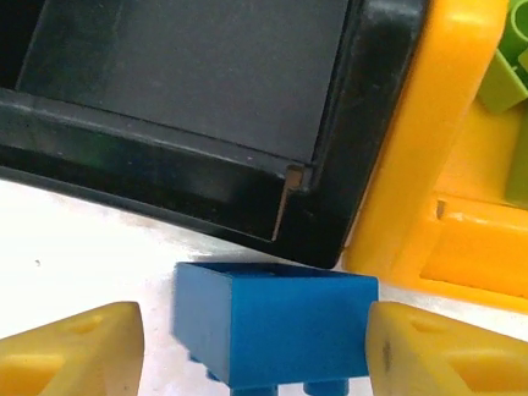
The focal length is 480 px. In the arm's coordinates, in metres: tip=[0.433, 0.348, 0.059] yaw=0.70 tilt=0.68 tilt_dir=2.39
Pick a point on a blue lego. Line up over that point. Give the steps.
Blue lego: pixel (270, 323)
Where the gripper would land: (255, 326)
Offset right in the picture ≈ 0.003 m
Offset up in the picture ≈ 0.001 m
Picture right, in the arm's axes = (cos(yaw), sin(yaw)) = (cos(0.70), sin(0.70)) = (0.765, 0.644)
Picture up, in the arm's axes = (-sin(yaw), cos(yaw)) = (-0.644, 0.765)
Move = offset right × picture right + offset up × picture up = 0.003 × (0.765, 0.644) + 0.001 × (-0.644, 0.765) = (0.002, 0.003) m
Goal = tip + move = (0.433, 0.348) + (0.002, 0.003) = (0.435, 0.351) m
Length of the move = √(0.002² + 0.003²) = 0.004 m
Already lined up (within 0.02 m)? 0.004 < 0.02, so yes
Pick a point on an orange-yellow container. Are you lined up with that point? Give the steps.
Orange-yellow container: pixel (460, 91)
Where the gripper would land: (255, 326)
Offset right in the picture ≈ 0.034 m
Offset up in the picture ≈ 0.038 m
Picture right, in the arm's axes = (cos(yaw), sin(yaw)) = (cos(0.70), sin(0.70)) = (0.765, 0.644)
Picture up, in the arm's axes = (-sin(yaw), cos(yaw)) = (-0.644, 0.765)
Move = offset right × picture right + offset up × picture up = 0.034 × (0.765, 0.644) + 0.038 × (-0.644, 0.765) = (0.002, 0.051) m
Goal = tip + move = (0.433, 0.348) + (0.002, 0.051) = (0.435, 0.399) m
Length of the move = √(0.002² + 0.051²) = 0.051 m
Lined up (within 0.02 m)? 0.051 ≥ 0.02, so no
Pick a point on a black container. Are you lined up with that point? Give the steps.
Black container: pixel (166, 133)
Where the gripper would land: (255, 326)
Offset right in the picture ≈ -0.019 m
Offset up in the picture ≈ 0.040 m
Picture right, in the arm's axes = (cos(yaw), sin(yaw)) = (cos(0.70), sin(0.70)) = (0.765, 0.644)
Picture up, in the arm's axes = (-sin(yaw), cos(yaw)) = (-0.644, 0.765)
Move = offset right × picture right + offset up × picture up = -0.019 × (0.765, 0.644) + 0.040 × (-0.644, 0.765) = (-0.040, 0.018) m
Goal = tip + move = (0.433, 0.348) + (-0.040, 0.018) = (0.393, 0.366) m
Length of the move = √((-0.040)² + 0.018²) = 0.044 m
Lined up (within 0.02 m)? 0.044 ≥ 0.02, so no
